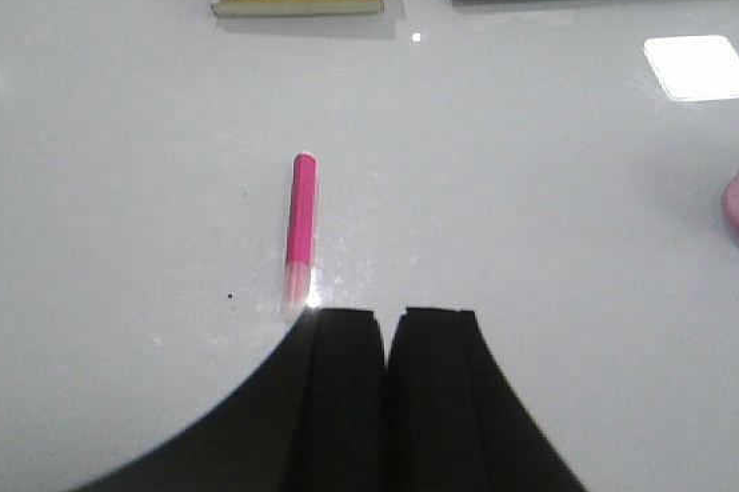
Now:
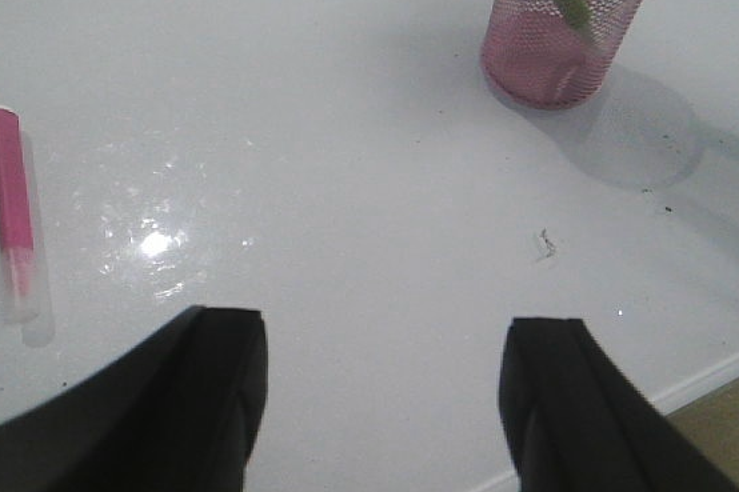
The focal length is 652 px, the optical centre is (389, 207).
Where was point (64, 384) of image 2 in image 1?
hidden
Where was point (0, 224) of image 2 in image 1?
[289, 241]
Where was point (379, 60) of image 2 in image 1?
[620, 182]
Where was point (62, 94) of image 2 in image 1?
[349, 152]
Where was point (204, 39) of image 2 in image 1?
[469, 133]
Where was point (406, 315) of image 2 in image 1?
[614, 415]
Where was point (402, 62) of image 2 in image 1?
[641, 188]
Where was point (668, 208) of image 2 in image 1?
out of view
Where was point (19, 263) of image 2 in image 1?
[298, 274]
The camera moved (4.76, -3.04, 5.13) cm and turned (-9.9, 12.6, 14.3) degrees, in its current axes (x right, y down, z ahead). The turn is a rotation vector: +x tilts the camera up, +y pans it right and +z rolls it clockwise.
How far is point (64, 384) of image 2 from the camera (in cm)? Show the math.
In image 1: hidden, so can't triangulate
Estimated depth ~ 31.5 cm
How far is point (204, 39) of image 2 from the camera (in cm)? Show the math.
In image 1: (469, 133)
Lens distortion: small
Without the rotation = (469, 133) rotated by (9.9, -12.6, -14.3) degrees = (290, 16)
Shift in x = 290 - 204 = 86 px
Pixels from centre = 290 - 389 = -99 px
Depth = (focal length * move right - pixels from centre * move ahead) / shift = (652 * 4.76 - (-99) * 5.13) / 86 = (3103.52 - (-507.87)) / 86 = 3611.39 / 86 = 42.0 cm
